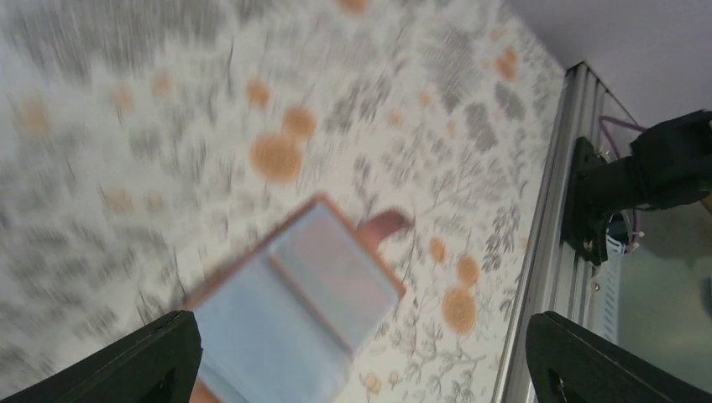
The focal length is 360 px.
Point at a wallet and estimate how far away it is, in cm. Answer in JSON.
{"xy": [292, 310], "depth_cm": 24.4}
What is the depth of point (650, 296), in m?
0.50
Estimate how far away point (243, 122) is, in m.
0.27
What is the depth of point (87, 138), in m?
0.21
